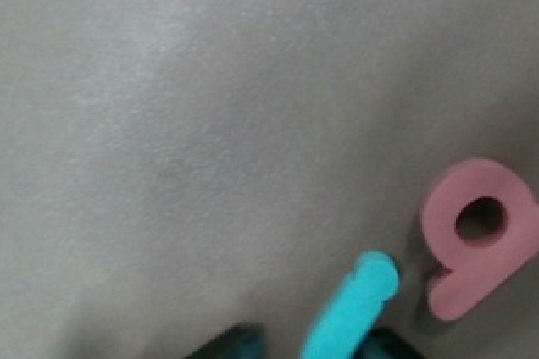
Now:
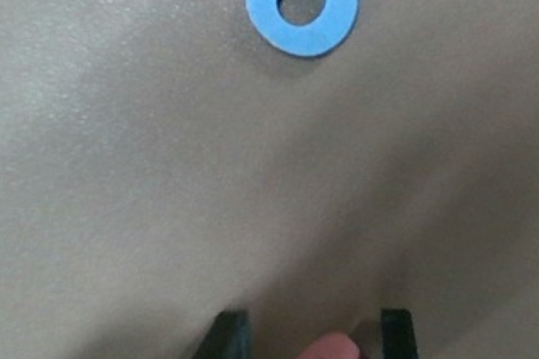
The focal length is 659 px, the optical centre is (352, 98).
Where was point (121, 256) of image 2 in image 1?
[262, 179]
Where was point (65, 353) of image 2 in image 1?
[229, 289]
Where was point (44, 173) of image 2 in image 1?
[168, 109]
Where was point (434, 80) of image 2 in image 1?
out of view
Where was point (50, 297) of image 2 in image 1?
[201, 234]
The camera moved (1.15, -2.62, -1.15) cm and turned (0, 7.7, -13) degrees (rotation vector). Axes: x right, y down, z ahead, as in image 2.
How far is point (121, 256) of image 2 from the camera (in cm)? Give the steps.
In image 1: (262, 179)
Lens distortion: small
With the camera's turn undone = (262, 179) rotated by (0, -7.7, 13) degrees = (154, 148)
Parallax in y = 148 - 256 = -108 px
Pixels from centre = 148 - 98 = 50 px
Depth = (focal length × move down - pixels from centre × move ahead) / parallax = (659 × (-2.62) - 50 × (-1.15)) / (-108) = (-1726.58 - (-57.5)) / (-108) = -1669.08 / (-108) = 15.5 cm
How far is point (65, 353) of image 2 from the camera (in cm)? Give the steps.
In image 1: (229, 289)
Lens distortion: small
With the camera's turn undone = (229, 289) rotated by (0, -7.7, 13) degrees = (93, 252)
Parallax in y = 252 - 353 = -101 px
Pixels from centre = 252 - 98 = 154 px
Depth = (focal length × move down - pixels from centre × move ahead) / parallax = (659 × (-2.62) - 154 × (-1.15)) / (-101) = (-1726.58 - (-177.1)) / (-101) = -1549.48 / (-101) = 15.3 cm
